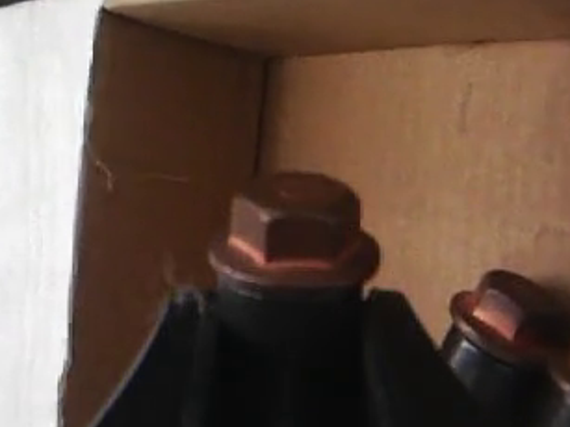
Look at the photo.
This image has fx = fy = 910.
1. Checking: how far is the spot at (405, 169) from the sleeved bolt located at (292, 244)?
0.082 metres.
2. Checking: how far is the spot at (277, 129) from the spot at (177, 17)?
0.041 metres.
3. Checking: how far is the spot at (502, 138) from the spot at (452, 333)?
0.039 metres.
4. Checking: how far is the spot at (539, 47) from the spot at (0, 151)?
0.189 metres.
5. Quick one: the spot at (177, 17) or the sleeved bolt located at (292, 244), which is farther out from the camera?
The spot at (177, 17).
6. I want the depth gap: how far behind the spot at (502, 138) is the spot at (0, 151)?
0.125 metres.
7. Which has the larger depth value, the spot at (405, 169) or the spot at (452, 333)?
The spot at (405, 169).
